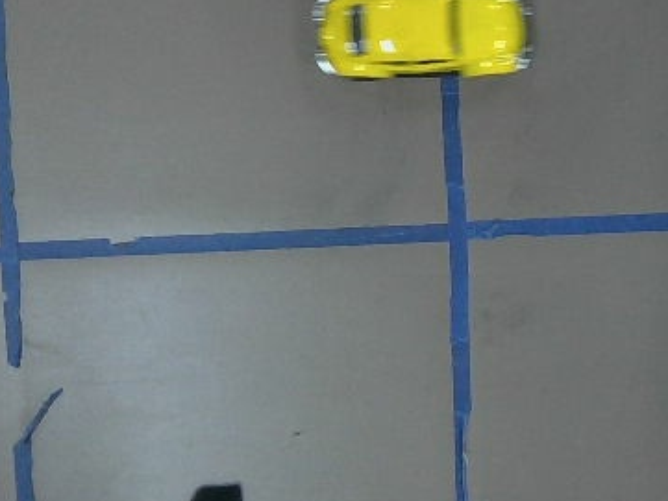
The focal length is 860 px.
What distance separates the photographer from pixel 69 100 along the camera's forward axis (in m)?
0.485

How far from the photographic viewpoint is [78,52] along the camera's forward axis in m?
0.481

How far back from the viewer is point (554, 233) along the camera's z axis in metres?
0.470

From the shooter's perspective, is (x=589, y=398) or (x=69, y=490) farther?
(x=69, y=490)

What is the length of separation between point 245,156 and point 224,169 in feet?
0.044

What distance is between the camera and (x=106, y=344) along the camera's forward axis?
501 mm

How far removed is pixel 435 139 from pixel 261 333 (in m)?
0.145

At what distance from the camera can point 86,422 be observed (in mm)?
508

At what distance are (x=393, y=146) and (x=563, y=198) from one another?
3.90 inches

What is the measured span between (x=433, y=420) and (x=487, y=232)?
0.364 ft

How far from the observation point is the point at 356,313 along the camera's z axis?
48.6 centimetres

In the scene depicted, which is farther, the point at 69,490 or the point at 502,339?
the point at 69,490

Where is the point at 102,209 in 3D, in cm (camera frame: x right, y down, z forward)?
(-12.6, -2.3, 49.1)

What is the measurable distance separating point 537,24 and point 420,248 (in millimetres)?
140

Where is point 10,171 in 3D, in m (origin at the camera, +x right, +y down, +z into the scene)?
(-0.176, -0.044, 0.493)

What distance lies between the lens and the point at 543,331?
47.8 cm

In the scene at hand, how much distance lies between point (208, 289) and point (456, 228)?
0.464 feet

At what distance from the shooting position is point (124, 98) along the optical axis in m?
0.482

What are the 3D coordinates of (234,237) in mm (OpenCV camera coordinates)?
(-55, -8, 487)

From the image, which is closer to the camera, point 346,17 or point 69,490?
point 346,17

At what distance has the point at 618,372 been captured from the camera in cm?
47.7
